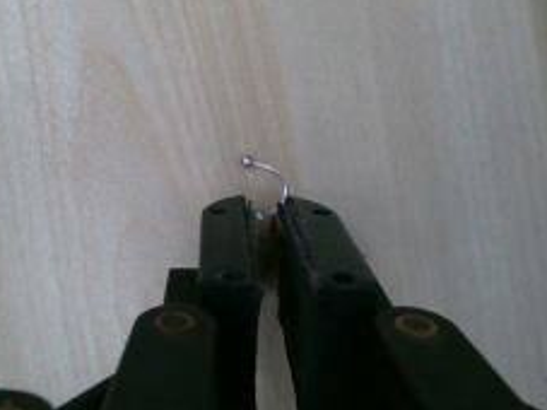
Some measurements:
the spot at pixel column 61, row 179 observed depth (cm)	10.9
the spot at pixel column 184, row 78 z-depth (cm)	10.8
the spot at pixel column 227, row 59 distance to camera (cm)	10.8
